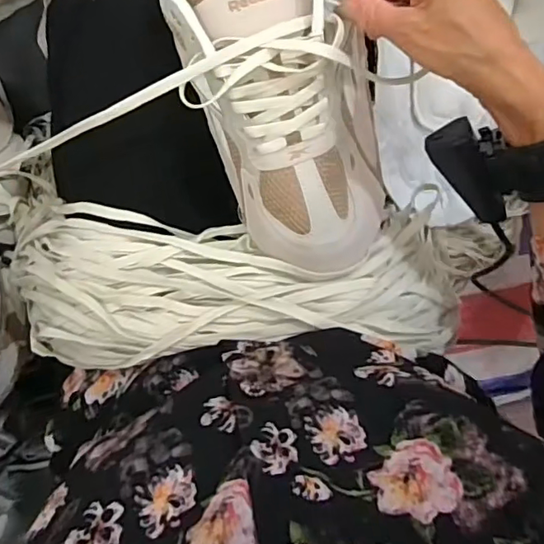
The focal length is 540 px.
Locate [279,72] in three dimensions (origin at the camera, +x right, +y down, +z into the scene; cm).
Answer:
(0.5, -13.5, 35.2)

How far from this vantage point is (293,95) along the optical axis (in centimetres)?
36.0

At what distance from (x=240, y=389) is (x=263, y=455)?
0.05 metres

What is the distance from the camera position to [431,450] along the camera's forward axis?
0.27 meters

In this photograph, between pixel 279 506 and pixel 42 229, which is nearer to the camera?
pixel 279 506

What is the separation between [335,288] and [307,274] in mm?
23

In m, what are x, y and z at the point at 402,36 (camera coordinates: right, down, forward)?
(0.077, -0.139, 0.311)

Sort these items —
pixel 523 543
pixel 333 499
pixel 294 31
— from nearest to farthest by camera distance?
pixel 523 543, pixel 333 499, pixel 294 31

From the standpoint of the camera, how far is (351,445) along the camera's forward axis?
288mm

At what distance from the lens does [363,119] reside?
412 millimetres

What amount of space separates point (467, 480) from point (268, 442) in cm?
9.0

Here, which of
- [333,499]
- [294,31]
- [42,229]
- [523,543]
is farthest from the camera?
[42,229]

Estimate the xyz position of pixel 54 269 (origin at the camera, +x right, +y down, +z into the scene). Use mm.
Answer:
(-168, -3, 406)

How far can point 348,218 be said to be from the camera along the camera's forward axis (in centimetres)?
38.4

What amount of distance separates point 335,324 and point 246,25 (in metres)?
0.21

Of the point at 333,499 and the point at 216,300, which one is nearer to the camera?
the point at 333,499

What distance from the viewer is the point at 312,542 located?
0.810 ft

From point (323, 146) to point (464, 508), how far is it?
22.8 centimetres

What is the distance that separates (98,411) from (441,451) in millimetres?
262

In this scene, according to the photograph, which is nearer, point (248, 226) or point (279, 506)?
point (279, 506)

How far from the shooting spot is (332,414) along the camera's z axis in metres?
0.30

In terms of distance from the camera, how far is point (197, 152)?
477 mm

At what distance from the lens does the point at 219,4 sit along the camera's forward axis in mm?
336
